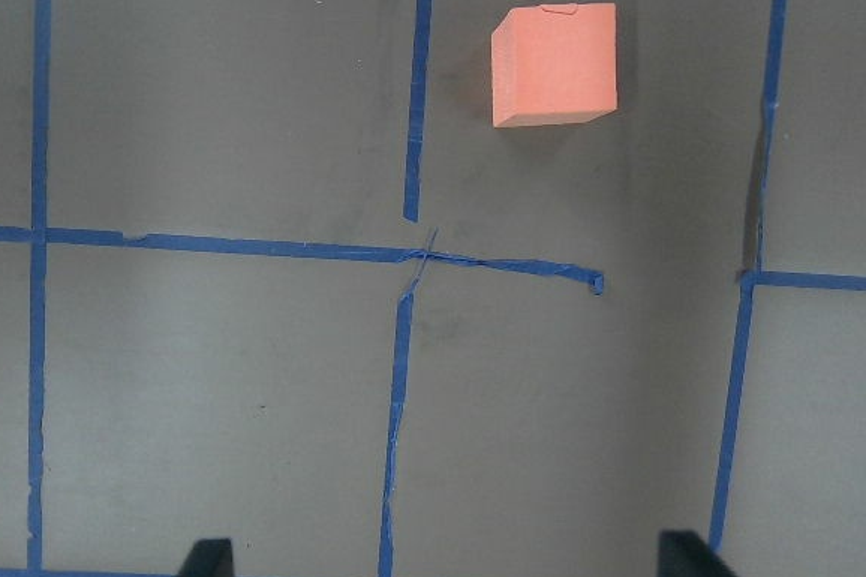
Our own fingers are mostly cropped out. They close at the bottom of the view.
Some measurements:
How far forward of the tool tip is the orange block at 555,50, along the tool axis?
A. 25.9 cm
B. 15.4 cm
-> A
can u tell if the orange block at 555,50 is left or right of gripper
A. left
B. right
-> B
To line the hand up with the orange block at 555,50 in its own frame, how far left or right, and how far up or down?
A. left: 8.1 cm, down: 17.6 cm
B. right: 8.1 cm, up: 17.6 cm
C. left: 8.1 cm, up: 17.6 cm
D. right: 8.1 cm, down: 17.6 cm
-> B
